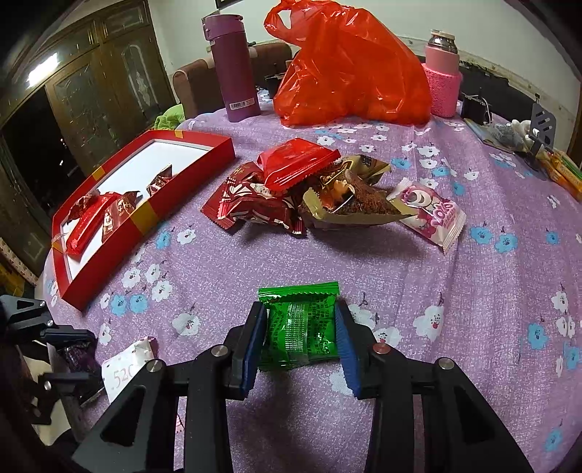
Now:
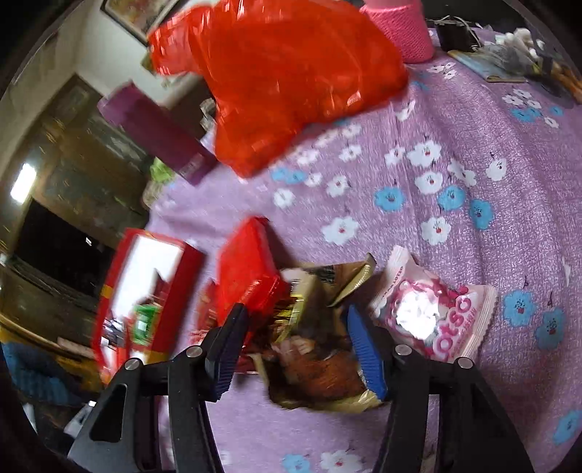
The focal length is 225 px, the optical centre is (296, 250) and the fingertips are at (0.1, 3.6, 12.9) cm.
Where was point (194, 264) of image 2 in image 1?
[222, 160]
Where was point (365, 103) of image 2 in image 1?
[397, 118]
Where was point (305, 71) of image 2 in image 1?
[370, 81]
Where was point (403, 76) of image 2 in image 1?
[427, 117]
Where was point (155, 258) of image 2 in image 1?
[168, 156]
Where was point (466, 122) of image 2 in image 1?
[459, 151]
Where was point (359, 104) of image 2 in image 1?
[393, 116]
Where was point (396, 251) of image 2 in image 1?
[404, 180]
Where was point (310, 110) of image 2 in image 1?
[360, 105]
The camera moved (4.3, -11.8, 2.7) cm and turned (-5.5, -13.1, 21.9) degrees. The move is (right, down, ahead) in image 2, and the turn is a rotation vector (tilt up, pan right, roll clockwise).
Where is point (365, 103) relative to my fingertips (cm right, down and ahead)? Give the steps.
In image 1: (397, 118)
Lens distortion: too large to triangulate
Estimated depth ~ 18.1 cm
Right of the camera ~ 6.9 cm
Down from the camera ~ -14.8 cm
Offset = (right, down, depth) - fingertips = (6.9, -14.8, 18.1) - (0.1, 3.6, 12.9) = (6.8, -18.4, 5.2) cm
Between the fingers? no
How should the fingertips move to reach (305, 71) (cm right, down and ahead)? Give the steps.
In image 1: (370, 81)
Lens distortion: too large to triangulate
Estimated depth ~ 16.9 cm
Right of the camera ~ 0.9 cm
Down from the camera ~ -17.7 cm
Offset = (right, down, depth) - fingertips = (0.9, -17.7, 16.9) - (0.1, 3.6, 12.9) = (0.8, -21.3, 4.0) cm
Between the fingers? no
